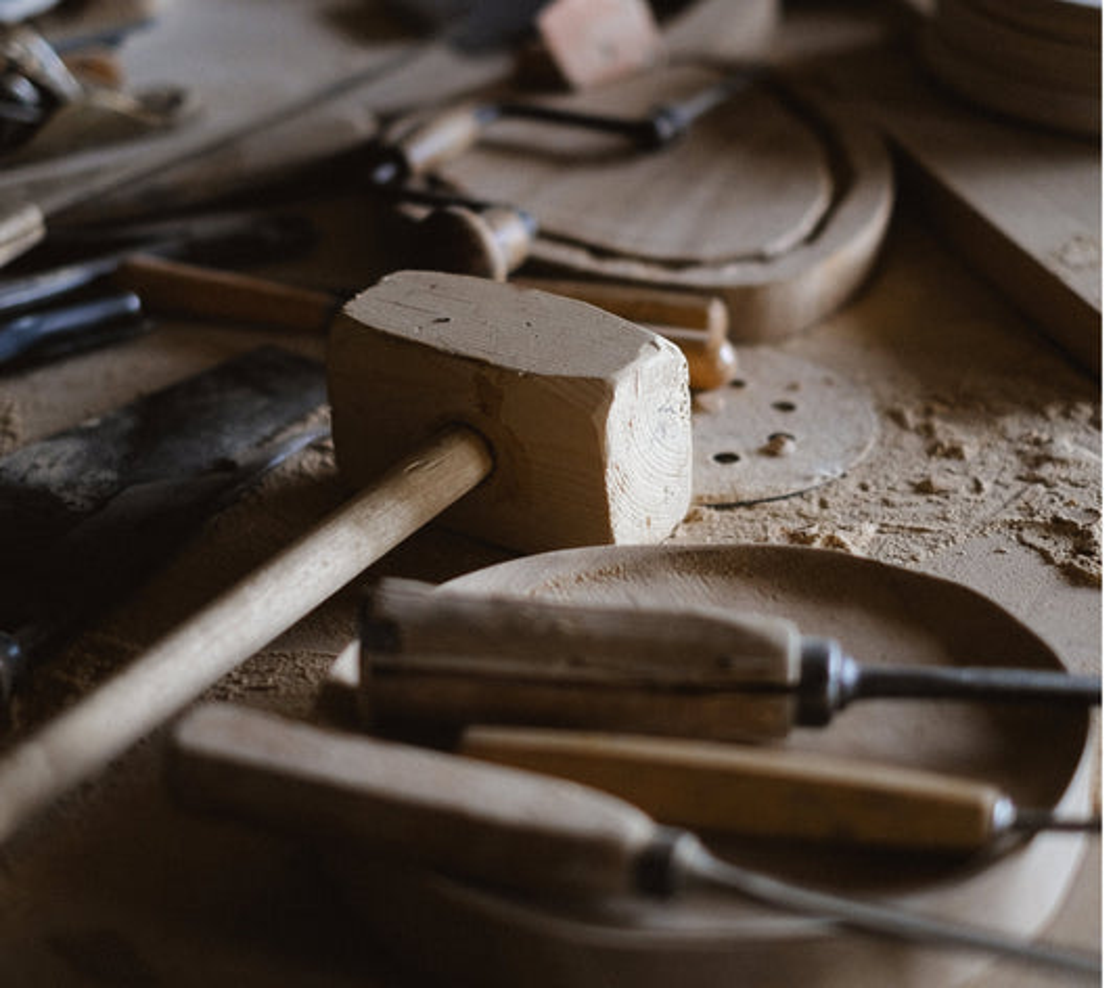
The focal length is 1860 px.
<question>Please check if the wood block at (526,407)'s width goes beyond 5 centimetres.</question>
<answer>Yes.</answer>
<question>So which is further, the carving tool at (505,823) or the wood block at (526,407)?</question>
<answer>The wood block.</answer>
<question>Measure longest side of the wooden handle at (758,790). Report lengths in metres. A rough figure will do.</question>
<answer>0.12 metres.</answer>
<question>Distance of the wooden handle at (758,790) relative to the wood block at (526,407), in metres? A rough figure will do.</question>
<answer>0.17 metres.</answer>
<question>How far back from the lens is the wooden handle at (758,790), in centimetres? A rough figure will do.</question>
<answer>43 centimetres.</answer>
